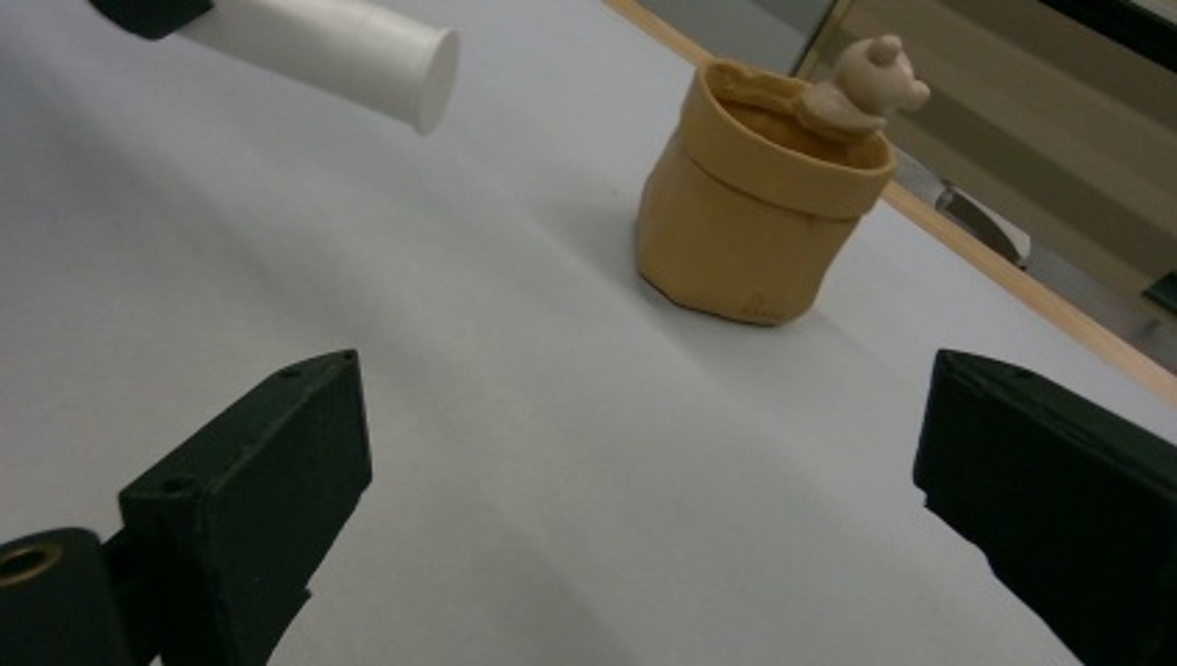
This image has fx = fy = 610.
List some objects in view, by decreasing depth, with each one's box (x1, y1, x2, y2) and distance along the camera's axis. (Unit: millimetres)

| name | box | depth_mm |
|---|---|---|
| beige bear figurine | [797, 36, 930, 133] | 207 |
| brown pot | [636, 61, 894, 325] | 202 |

